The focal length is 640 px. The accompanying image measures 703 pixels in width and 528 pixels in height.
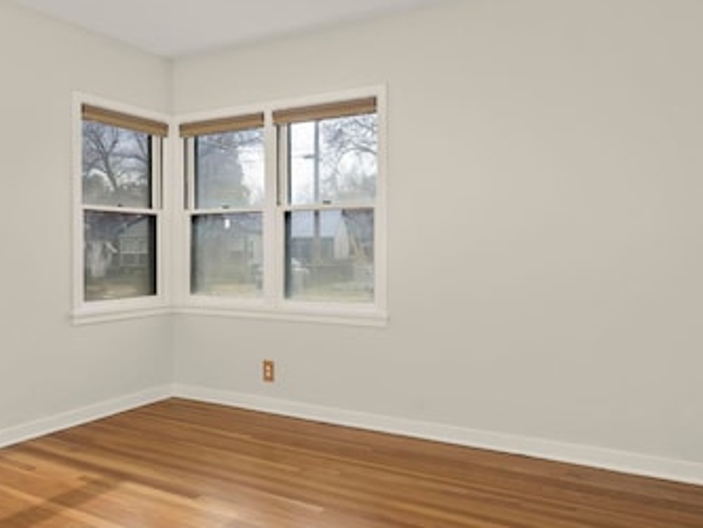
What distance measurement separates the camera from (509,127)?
353 cm

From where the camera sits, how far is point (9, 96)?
11.4 ft

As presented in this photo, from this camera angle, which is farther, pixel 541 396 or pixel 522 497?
pixel 541 396

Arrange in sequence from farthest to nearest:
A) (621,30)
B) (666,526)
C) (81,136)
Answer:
(81,136), (621,30), (666,526)

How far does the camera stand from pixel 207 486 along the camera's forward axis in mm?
2995

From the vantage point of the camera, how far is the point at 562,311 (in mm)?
3434

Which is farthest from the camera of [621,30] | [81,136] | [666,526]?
[81,136]

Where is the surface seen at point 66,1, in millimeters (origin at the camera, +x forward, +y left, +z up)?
(3460, 1626, 1497)

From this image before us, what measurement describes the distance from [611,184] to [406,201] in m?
1.11

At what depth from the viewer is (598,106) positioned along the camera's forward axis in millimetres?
3307

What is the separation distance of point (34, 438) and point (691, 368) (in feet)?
11.5

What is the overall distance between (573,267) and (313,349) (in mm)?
1677

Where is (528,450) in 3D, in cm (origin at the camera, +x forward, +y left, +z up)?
(354, -94, -99)

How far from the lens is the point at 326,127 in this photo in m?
4.18

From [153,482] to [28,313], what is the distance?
1335mm

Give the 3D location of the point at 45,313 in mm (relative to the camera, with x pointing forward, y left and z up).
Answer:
(3718, 1841, -295)

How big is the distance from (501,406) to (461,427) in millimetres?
270

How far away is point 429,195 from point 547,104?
0.80m

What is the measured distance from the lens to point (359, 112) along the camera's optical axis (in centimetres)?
396

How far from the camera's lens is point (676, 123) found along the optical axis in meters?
3.14

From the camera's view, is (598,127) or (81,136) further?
(81,136)

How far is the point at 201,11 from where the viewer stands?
3.67 meters

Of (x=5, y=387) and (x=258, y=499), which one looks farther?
(x=5, y=387)
